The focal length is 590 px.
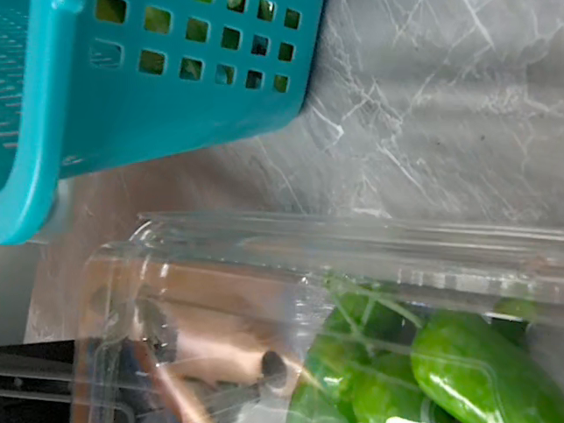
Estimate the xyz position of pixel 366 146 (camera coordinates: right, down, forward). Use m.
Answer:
(0.032, -0.022, 0.221)

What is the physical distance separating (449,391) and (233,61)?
124mm

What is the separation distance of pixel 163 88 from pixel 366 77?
70 millimetres

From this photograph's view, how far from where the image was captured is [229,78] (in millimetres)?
213

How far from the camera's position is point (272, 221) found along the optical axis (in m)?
0.265

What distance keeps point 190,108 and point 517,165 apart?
0.340ft

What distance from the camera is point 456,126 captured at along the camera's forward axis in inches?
7.45

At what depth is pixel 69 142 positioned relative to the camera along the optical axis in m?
0.178

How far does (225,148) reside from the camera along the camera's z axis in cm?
29.1

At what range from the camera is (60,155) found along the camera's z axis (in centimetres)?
17.5

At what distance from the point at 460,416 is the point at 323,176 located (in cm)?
12.0

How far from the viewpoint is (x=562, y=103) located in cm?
15.9

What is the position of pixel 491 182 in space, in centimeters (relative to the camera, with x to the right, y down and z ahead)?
(6.6, -0.9, 17.8)

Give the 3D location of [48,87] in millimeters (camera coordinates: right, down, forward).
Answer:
(-51, -26, 163)

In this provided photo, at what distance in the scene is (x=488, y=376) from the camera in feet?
0.442

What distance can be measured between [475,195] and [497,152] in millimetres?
15

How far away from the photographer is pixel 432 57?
7.75 inches
